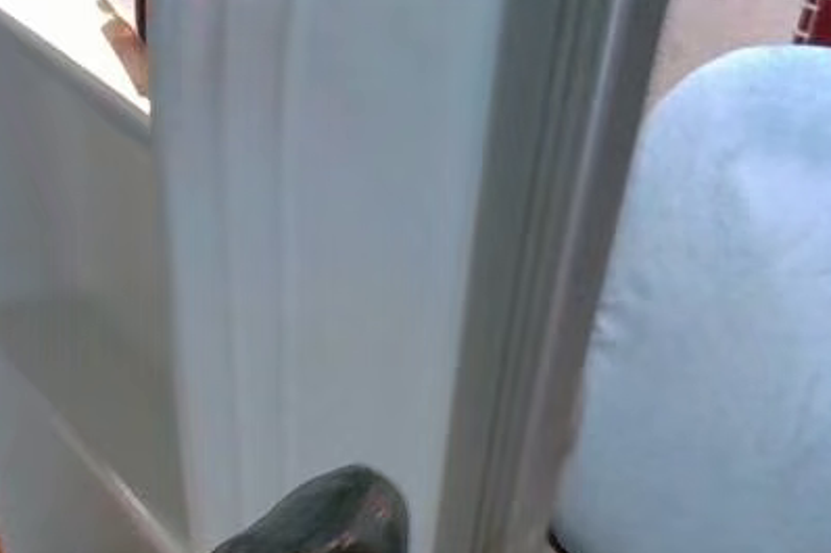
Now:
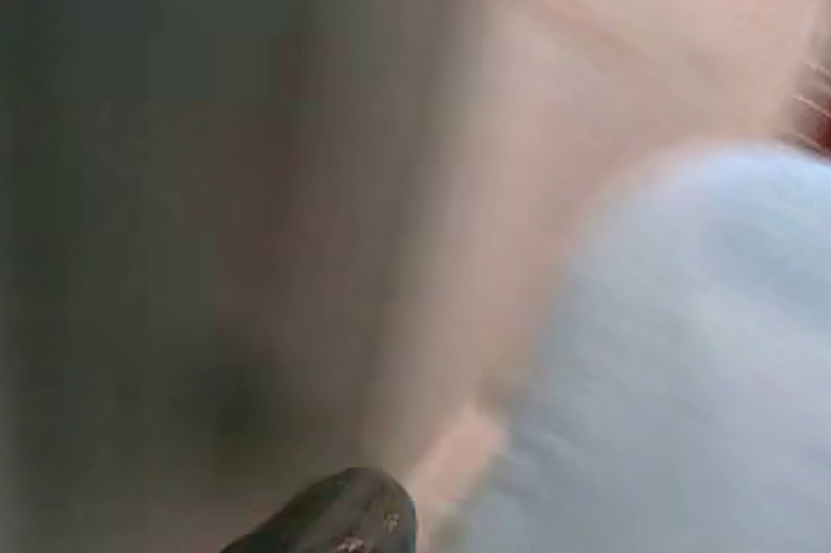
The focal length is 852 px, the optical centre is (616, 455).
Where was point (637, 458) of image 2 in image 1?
[712, 302]
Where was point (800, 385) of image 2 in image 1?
out of view
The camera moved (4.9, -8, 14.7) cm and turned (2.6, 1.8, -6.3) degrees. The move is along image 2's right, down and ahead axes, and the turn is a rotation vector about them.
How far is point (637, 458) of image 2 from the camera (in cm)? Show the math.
Match in image 1: (712, 302)
Lens distortion: small
Without the rotation = (712, 302) rotated by (-2.6, -1.8, 6.3) degrees = (698, 352)
Shift in y = 352 - 458 = -106 px
Pixels from centre = 352 - 455 = -103 px
Depth = (focal length · move down - pixels from centre · move ahead) / shift = (852 · (-8) - (-103) · 14.7) / (-106) = (-6816 - (-1514.1)) / (-106) = -5301.9 / (-106) = 50.0 cm
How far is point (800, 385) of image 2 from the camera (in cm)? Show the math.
Match in image 1: out of view, so can't triangulate
Estimated depth ≈ 45.7 cm
